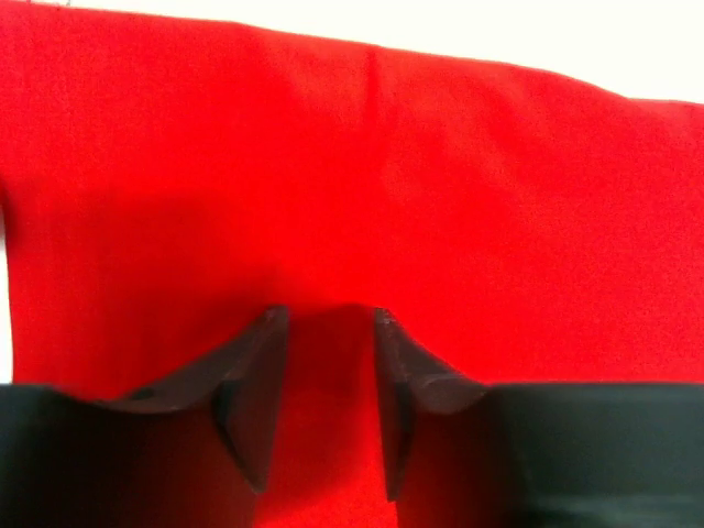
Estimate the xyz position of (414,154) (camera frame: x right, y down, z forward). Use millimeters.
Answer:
(25, -40, 151)

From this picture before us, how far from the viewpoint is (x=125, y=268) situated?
0.426 ft

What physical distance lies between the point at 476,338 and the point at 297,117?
103mm

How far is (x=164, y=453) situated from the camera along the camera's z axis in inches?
2.44

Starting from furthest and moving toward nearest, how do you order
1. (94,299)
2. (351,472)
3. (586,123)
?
(586,123)
(351,472)
(94,299)

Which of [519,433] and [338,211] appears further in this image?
[338,211]

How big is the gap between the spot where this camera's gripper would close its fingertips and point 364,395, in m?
0.031

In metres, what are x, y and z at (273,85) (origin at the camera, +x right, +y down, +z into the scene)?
(-0.022, -0.058, 0.137)

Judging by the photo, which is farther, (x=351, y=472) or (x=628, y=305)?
(x=628, y=305)

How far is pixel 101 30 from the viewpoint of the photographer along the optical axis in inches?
4.97

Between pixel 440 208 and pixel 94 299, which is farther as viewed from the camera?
pixel 440 208

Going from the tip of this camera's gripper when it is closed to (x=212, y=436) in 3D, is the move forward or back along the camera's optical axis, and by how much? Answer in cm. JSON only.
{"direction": "back", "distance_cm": 6.5}

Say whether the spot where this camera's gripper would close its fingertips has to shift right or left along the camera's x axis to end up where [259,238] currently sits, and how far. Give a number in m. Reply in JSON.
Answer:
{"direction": "left", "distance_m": 0.022}

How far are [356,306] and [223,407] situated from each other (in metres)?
0.070

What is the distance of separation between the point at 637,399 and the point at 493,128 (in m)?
0.143

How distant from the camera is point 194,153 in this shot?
0.134 metres

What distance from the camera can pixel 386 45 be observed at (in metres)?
0.155

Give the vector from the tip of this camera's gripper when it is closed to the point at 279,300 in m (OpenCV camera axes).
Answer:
(-0.016, -0.006, -0.006)

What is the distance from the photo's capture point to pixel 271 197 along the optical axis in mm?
140

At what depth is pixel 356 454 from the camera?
149 millimetres

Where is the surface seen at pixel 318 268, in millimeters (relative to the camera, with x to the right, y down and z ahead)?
(-8, 0, 145)

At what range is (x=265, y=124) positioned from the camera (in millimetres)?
138

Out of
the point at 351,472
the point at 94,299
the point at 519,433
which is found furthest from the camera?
the point at 351,472

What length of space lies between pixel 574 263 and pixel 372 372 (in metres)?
0.093

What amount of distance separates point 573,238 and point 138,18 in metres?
0.171

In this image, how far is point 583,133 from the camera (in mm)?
169

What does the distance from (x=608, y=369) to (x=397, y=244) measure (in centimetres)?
11.0
